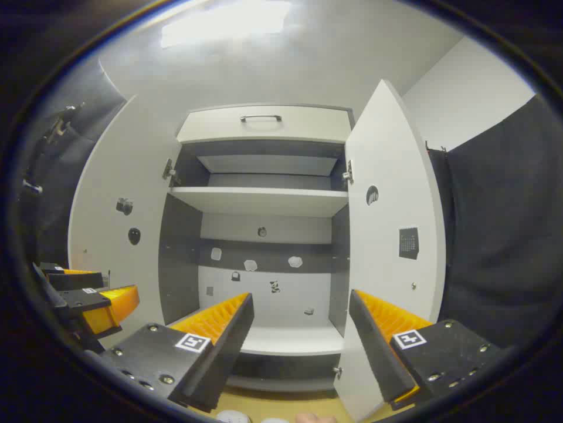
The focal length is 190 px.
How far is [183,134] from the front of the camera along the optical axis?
543 mm

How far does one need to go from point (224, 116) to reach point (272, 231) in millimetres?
527

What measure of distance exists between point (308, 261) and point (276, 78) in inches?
71.58

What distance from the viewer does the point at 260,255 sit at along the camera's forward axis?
2.343ft

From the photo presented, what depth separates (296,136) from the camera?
0.528 metres

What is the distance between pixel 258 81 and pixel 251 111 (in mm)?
1351

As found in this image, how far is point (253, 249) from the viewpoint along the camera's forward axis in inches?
28.37

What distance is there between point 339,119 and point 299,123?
14.5cm

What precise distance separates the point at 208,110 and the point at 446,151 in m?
1.181

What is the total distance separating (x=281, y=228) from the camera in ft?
2.445

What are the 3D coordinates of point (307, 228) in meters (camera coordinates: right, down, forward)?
(0.102, 0.079, 0.748)

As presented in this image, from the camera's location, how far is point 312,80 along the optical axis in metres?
1.397

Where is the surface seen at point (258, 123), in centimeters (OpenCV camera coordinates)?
(-7.9, -32.4, 55.0)

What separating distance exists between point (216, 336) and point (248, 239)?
2.178 feet

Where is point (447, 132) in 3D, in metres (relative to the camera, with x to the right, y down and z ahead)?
(1.214, -0.694, 0.872)

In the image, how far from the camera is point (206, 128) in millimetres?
545

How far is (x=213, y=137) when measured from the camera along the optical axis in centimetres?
53.7

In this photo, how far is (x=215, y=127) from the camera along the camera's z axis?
0.548 meters
